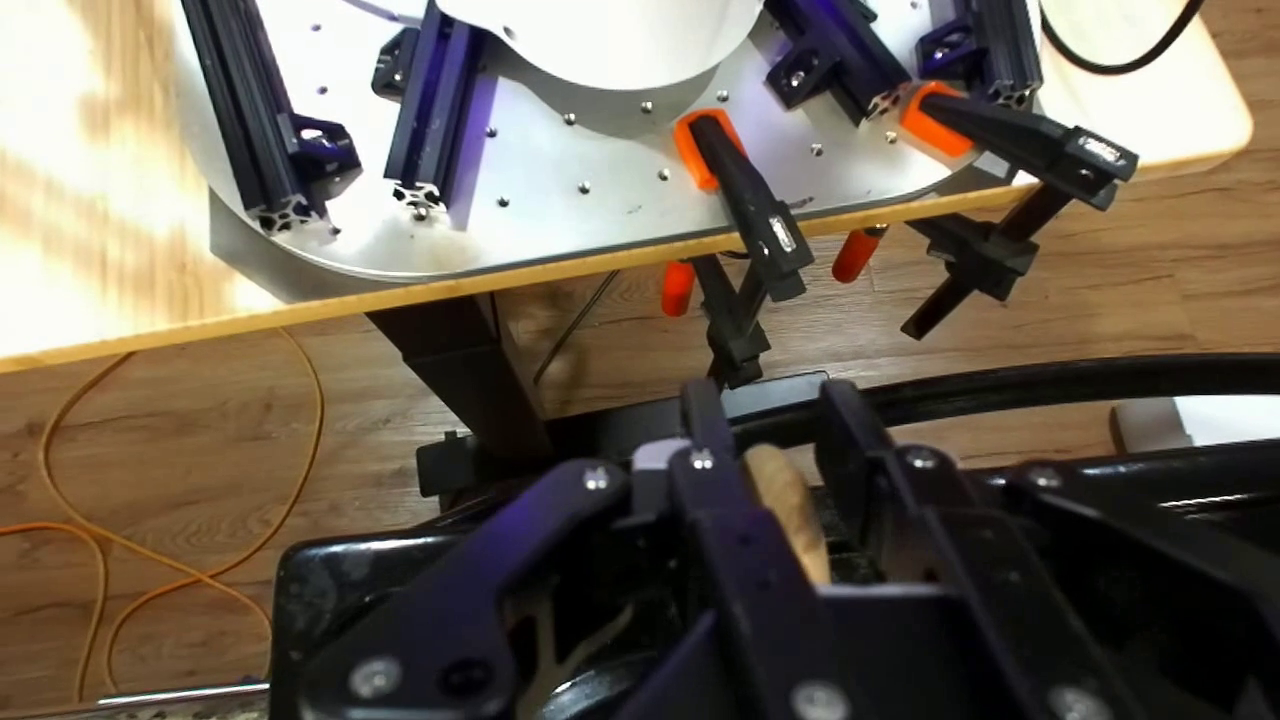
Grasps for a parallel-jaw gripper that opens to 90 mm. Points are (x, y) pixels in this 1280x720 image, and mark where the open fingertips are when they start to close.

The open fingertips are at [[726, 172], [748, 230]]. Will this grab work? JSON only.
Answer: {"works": false, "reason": "too_narrow"}

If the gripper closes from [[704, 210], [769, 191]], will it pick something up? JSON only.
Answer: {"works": true}

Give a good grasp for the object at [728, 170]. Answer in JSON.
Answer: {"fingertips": [[695, 229], [786, 191]]}

